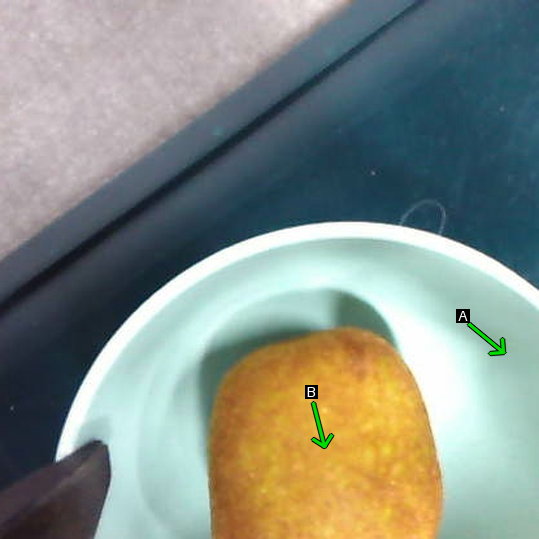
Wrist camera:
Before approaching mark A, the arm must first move 45 millimeters right and 5 millimeters up.
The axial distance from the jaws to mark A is 40 millimeters.
